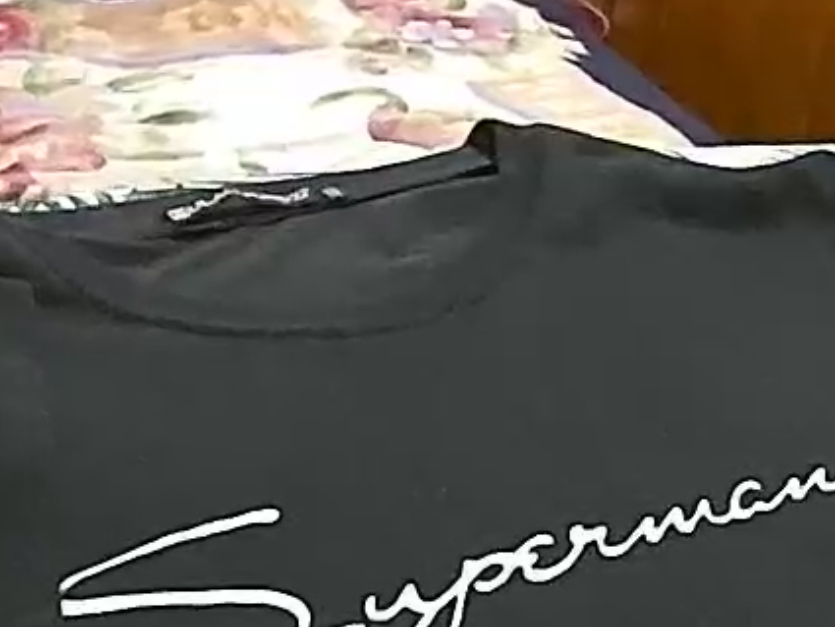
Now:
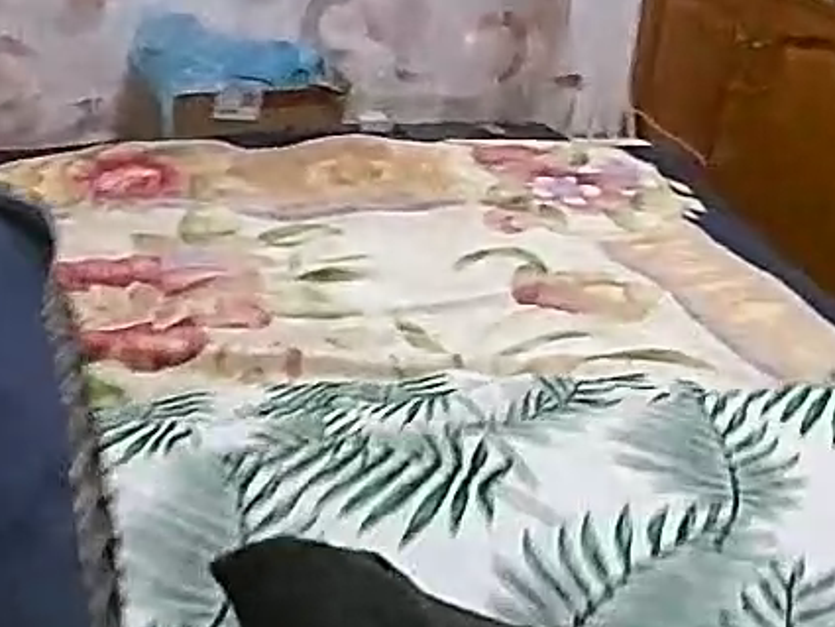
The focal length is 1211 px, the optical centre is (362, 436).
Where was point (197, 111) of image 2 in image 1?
out of view
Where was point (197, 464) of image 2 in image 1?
out of view
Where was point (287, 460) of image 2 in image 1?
out of view
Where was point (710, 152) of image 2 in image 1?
[609, 8]
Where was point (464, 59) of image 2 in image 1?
out of view
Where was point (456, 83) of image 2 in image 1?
out of view
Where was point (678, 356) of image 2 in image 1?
hidden
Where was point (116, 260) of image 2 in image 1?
out of view
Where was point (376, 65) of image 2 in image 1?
out of view
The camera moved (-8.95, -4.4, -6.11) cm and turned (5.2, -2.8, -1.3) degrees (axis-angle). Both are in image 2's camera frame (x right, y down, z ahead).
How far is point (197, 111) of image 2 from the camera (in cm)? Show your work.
Match in image 1: out of view, so can't triangulate
Depth by eye ~ 192.6 cm
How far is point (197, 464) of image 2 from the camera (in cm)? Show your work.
Match in image 1: out of view, so can't triangulate
Depth by eye ~ 43.5 cm
